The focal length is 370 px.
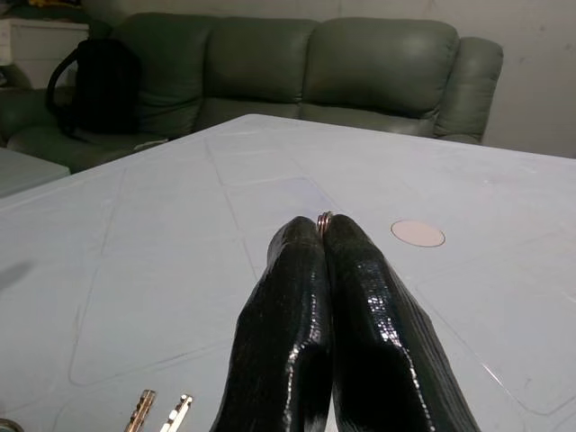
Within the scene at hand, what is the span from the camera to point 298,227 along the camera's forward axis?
9.0 cm

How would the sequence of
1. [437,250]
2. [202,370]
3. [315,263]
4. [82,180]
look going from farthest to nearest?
1. [82,180]
2. [437,250]
3. [202,370]
4. [315,263]

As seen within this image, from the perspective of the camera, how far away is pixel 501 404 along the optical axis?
7.17 inches

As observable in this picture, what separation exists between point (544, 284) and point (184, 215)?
307 mm

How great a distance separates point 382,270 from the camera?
0.07m

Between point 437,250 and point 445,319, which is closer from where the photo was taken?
point 445,319

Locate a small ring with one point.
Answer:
[323, 217]

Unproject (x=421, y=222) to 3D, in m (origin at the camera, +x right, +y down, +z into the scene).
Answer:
(0.131, 0.010, 0.357)

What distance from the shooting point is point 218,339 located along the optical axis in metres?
0.21

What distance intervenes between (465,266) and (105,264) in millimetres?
280

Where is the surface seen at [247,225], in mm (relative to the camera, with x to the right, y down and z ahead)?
(-37, 12, 333)

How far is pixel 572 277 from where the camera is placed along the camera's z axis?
287 mm

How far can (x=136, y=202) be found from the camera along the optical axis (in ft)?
1.19

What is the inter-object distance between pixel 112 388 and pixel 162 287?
7.9 centimetres

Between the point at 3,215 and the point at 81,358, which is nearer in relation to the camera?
the point at 81,358

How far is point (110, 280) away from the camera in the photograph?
25.3cm

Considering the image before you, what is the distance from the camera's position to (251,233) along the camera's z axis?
1.049 ft

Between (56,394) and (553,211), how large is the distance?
1.546ft
